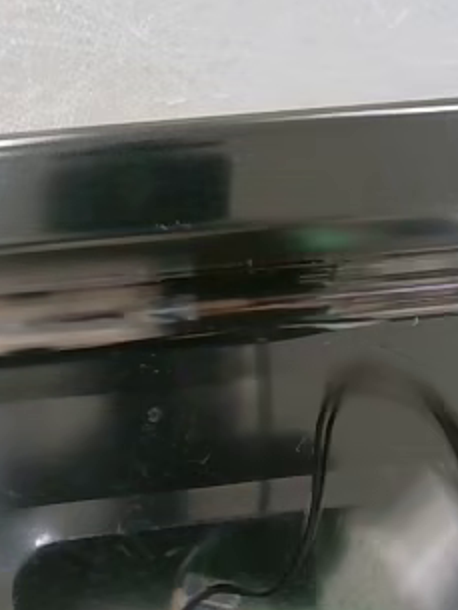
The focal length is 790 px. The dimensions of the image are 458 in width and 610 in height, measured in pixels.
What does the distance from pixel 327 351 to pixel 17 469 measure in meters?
0.052

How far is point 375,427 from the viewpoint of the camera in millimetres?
125

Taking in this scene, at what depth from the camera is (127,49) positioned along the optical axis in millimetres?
115

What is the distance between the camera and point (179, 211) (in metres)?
0.087

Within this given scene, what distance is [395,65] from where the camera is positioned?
0.390ft

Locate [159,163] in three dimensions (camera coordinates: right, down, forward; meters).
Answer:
(-0.008, -0.015, 0.086)

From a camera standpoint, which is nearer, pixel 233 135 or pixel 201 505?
pixel 233 135

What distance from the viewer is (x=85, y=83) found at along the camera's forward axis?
0.115 metres

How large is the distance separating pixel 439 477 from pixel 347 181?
61 mm

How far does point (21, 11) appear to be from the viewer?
0.113 m

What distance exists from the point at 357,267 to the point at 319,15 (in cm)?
3.6

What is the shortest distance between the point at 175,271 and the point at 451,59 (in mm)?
52

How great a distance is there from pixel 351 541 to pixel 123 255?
66mm

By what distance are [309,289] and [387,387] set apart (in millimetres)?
21

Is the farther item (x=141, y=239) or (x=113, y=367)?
(x=113, y=367)

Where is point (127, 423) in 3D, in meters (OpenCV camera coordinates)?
(-0.016, 0.018, 0.121)

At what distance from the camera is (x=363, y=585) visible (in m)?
0.128

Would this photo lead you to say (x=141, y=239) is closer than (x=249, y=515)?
Yes

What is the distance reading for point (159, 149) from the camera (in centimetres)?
8.5

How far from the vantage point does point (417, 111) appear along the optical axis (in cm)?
8.9

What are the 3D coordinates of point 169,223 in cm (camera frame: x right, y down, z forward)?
(-0.7, -0.9, 8.7)
